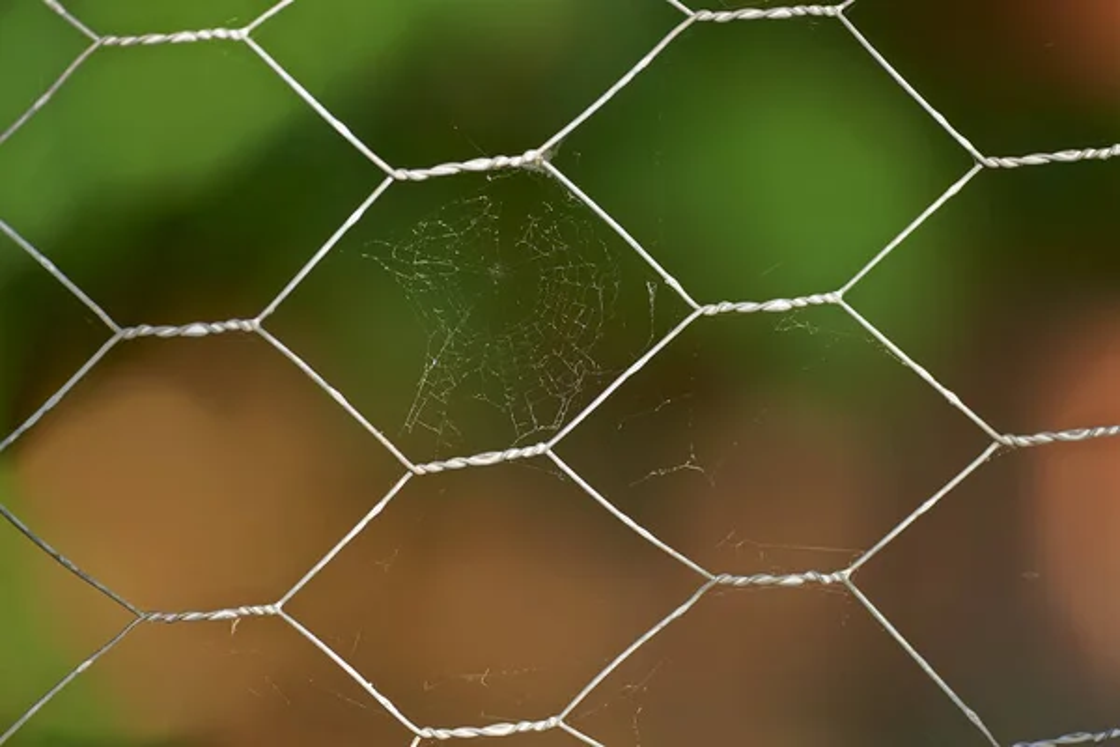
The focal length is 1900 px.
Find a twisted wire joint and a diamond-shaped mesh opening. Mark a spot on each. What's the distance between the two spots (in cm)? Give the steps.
Twisted wire joint: at (473, 167), depth ≈ 30.6 cm
Diamond-shaped mesh opening: at (773, 443), depth ≈ 32.3 cm
Difference in the image plane ≈ 6.8 cm
Depth difference = 32.3 - 30.6 = 1.7 cm
Distance = sqrt(difference in the image plane^2 + depth difference^2) = sqrt(6.8^2 + 1.7^2) = 7.0 cm
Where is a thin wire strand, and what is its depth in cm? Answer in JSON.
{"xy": [921, 372], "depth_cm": 32.1}
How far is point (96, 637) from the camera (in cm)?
32.0
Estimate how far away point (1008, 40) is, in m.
0.317
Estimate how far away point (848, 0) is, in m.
0.315
